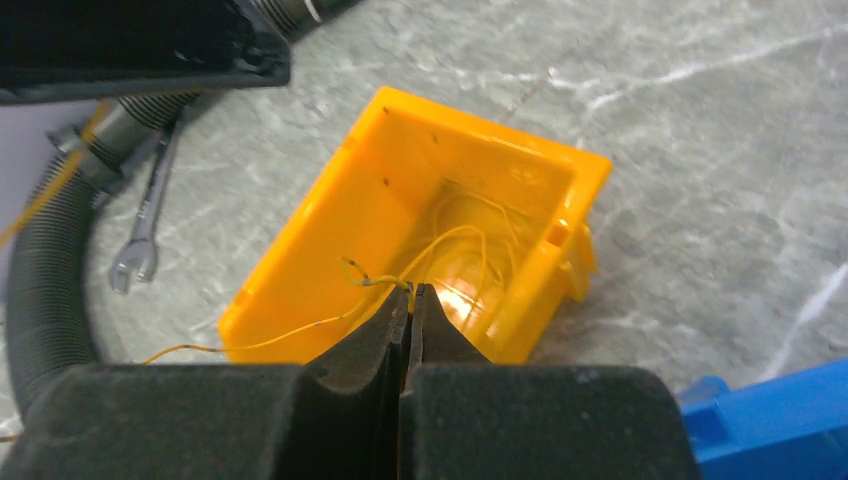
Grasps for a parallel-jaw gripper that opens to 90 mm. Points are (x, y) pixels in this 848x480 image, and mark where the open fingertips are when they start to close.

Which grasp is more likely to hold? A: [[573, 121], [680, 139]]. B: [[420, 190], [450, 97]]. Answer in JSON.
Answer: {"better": "B", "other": "misses"}

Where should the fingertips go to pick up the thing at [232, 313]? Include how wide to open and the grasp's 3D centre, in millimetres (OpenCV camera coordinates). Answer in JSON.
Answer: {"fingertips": [[436, 260], [636, 212]], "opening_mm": 87, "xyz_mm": [43, 0, 188]}

